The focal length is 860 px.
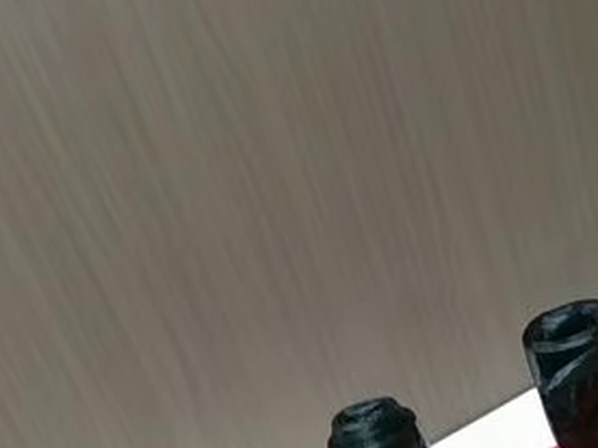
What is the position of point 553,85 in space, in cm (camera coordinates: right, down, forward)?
(18.8, -10.2, 61.6)

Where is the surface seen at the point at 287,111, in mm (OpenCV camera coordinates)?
(-6, -72, 557)

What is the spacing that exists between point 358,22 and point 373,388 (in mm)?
252

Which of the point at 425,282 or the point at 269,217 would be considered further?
the point at 425,282

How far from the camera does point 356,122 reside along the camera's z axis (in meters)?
0.573

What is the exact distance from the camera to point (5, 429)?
20.73 inches

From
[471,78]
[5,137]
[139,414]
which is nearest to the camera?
[5,137]

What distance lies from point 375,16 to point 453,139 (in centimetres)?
10.1

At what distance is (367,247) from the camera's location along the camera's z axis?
0.587 metres

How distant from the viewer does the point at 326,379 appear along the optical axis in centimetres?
59.1

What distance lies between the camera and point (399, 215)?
592mm

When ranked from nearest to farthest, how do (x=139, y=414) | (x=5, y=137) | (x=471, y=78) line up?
(x=5, y=137)
(x=139, y=414)
(x=471, y=78)

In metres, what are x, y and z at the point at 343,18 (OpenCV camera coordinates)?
(0.030, -0.133, 0.561)

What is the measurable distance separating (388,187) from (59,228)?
0.212m

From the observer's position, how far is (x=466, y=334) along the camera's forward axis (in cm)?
62.4

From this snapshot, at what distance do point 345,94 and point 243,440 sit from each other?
0.788ft

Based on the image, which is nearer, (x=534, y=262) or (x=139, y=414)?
(x=139, y=414)

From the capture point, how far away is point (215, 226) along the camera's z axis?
553 mm

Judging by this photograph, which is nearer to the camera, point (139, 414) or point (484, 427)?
point (139, 414)

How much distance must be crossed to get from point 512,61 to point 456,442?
284 millimetres

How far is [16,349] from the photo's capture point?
524 mm

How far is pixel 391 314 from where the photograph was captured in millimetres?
601

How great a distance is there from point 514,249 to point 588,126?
11.1 cm
